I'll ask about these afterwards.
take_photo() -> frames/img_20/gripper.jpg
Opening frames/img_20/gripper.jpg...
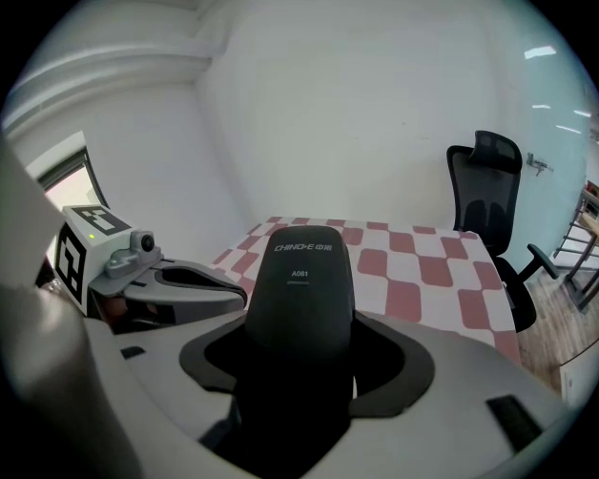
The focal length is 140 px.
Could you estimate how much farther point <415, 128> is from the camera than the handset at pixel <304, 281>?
446 mm
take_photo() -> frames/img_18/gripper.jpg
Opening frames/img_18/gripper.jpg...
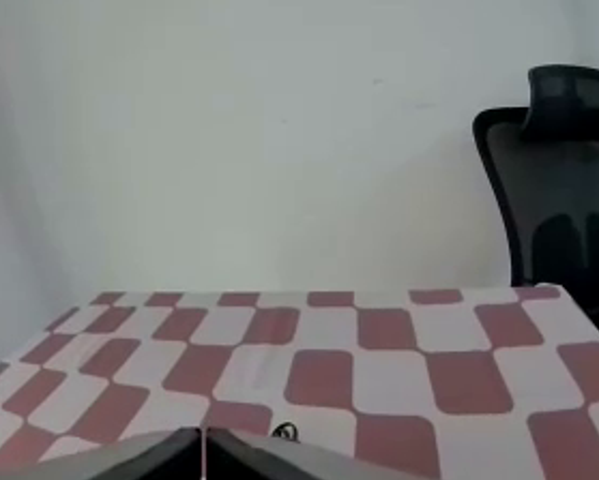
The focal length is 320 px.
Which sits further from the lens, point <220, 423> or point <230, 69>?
point <230, 69>
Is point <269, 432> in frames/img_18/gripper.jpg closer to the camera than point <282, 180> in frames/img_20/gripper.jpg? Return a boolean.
true
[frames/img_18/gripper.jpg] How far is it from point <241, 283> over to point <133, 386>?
801 mm
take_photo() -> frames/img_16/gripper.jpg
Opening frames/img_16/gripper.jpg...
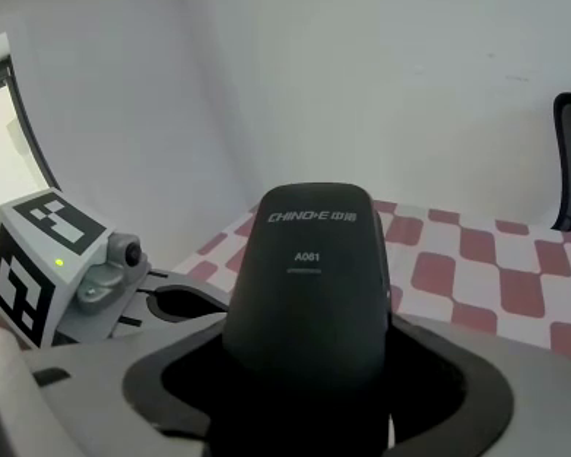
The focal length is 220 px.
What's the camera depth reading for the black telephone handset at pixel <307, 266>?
84 mm
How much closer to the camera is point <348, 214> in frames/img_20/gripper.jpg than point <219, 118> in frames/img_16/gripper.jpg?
352 mm
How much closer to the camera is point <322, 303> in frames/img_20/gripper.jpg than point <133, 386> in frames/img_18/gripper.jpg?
233 mm
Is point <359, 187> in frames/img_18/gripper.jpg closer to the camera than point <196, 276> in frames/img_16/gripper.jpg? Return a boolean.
false
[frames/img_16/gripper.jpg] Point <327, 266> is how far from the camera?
83 mm
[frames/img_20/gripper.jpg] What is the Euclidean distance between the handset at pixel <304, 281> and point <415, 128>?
986 mm
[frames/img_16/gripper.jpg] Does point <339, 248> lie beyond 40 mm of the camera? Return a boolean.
true
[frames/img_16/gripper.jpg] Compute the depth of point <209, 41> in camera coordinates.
1027 mm
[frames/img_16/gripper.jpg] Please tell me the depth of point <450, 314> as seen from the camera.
245 mm
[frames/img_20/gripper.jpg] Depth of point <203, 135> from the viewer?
1029 mm
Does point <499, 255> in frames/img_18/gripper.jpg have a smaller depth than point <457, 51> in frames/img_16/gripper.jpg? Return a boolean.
false
